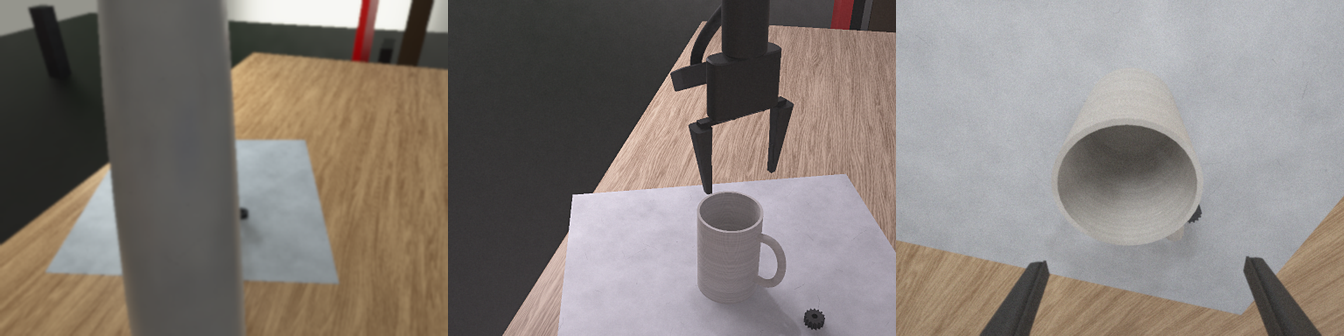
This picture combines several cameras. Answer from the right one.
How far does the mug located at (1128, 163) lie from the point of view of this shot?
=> 24.0 cm.
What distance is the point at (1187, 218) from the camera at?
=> That's 15.1 cm.
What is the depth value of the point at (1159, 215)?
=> The camera is 17.2 cm from the point at (1159, 215).
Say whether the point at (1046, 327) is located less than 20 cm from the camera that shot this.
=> no
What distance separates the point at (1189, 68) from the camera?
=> The camera is 22.1 cm from the point at (1189, 68).
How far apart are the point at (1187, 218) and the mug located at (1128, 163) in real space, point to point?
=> Looks like 9.8 cm.
